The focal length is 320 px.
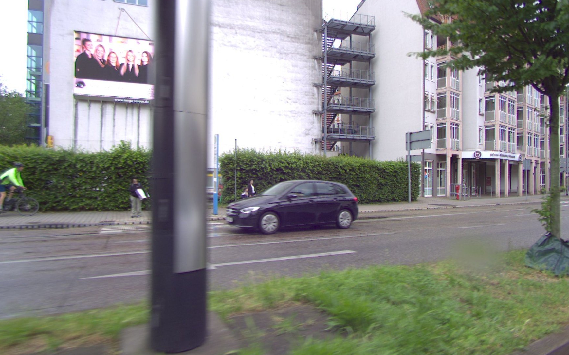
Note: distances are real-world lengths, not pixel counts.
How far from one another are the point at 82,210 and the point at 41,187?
320 cm

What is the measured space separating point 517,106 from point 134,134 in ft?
133

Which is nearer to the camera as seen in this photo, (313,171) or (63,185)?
(63,185)

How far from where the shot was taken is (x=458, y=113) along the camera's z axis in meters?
31.4

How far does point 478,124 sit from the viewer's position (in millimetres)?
31932

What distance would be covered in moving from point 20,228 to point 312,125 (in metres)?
28.3

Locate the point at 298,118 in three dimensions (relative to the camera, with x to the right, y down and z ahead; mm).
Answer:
(1443, -6049, 34200)

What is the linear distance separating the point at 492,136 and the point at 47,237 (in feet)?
116

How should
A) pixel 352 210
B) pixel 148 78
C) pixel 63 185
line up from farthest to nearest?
pixel 63 185
pixel 352 210
pixel 148 78

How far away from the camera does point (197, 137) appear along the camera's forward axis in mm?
2317

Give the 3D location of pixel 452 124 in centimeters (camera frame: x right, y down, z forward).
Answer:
(1598, -489, 3088)

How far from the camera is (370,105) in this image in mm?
35894

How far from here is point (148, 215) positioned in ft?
41.6

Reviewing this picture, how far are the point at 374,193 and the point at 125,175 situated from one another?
1491cm

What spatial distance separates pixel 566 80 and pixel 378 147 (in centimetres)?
2990

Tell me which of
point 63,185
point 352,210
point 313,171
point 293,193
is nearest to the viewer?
point 293,193

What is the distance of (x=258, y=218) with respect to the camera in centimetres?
913

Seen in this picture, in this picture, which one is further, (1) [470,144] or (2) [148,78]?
(1) [470,144]

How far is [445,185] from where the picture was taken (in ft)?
99.2

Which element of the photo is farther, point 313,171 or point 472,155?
point 472,155

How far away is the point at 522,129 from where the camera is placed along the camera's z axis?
35889 mm

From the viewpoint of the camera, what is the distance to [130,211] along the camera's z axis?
12.9 meters

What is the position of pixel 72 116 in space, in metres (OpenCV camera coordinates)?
(-18.63, -5.19, 27.92)
